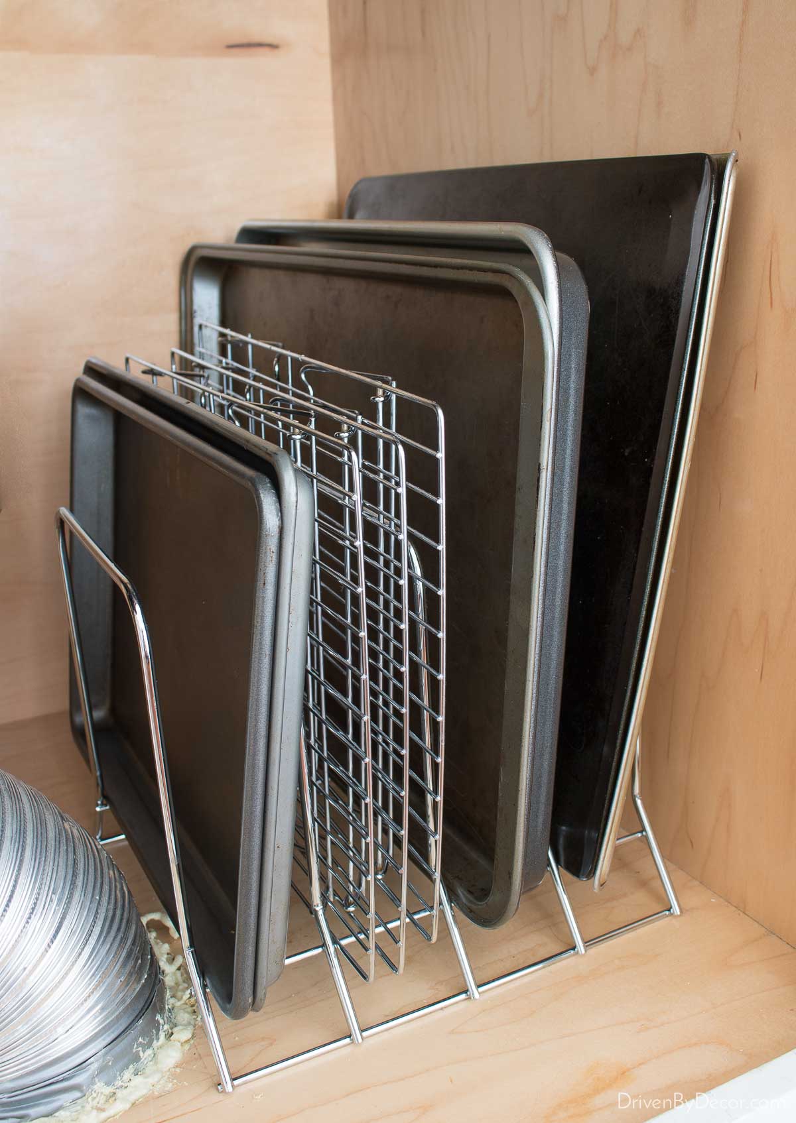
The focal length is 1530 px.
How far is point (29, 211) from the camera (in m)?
0.885
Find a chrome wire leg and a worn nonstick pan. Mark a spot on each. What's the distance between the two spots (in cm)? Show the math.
Chrome wire leg: pixel (158, 754), depth ≈ 62.1 cm
Worn nonstick pan: pixel (621, 418), depth ≈ 65.9 cm
Difference across the image ≈ 23.9 cm
Depth difference = 65.9 - 62.1 = 3.8 cm
Total distance = sqrt(difference across the image^2 + depth difference^2) = sqrt(23.9^2 + 3.8^2) = 24.2 cm
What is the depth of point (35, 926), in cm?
60.0
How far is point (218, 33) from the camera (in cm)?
91.2
